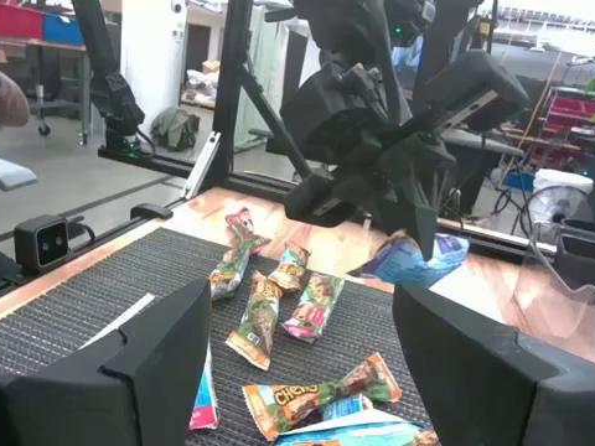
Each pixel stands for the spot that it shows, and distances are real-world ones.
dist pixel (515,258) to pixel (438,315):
750 millimetres
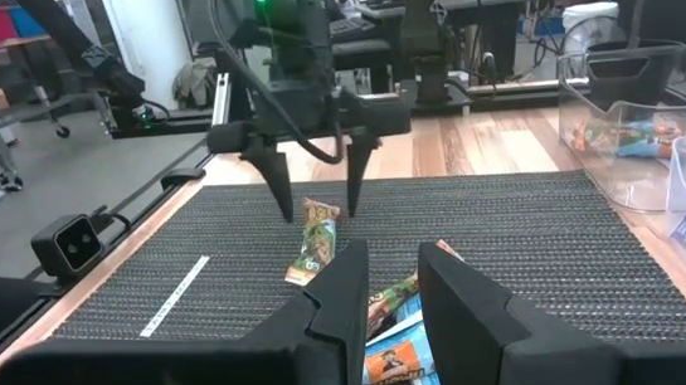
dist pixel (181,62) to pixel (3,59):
1488 millimetres
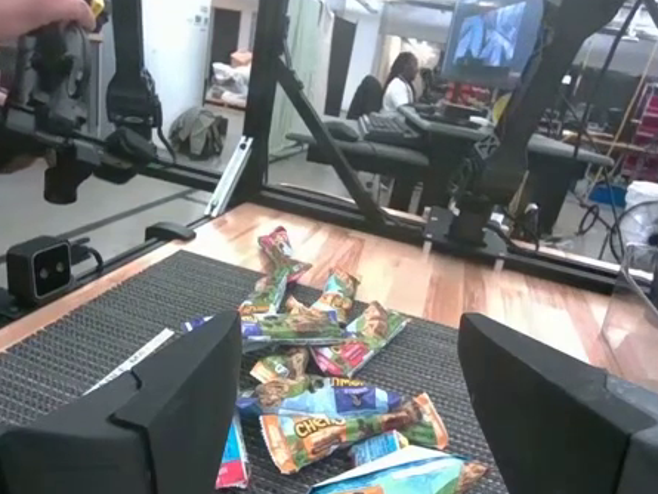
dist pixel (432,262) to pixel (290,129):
340 millimetres
